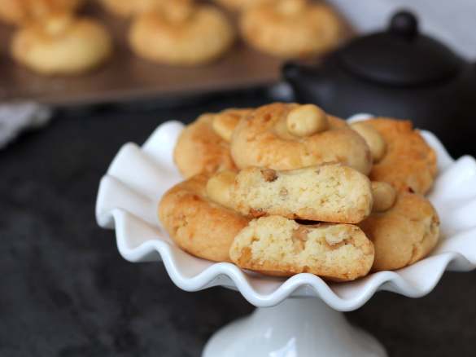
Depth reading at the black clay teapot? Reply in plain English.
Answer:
The camera sees the black clay teapot at a depth of 548 millimeters.
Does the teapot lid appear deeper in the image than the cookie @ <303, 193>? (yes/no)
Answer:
yes
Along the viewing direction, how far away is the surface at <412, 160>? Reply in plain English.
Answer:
The scene depth at the surface at <412, 160> is 436 millimeters.
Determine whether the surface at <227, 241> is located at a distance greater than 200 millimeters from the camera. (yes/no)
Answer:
yes
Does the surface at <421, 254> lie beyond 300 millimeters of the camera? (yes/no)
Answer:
yes
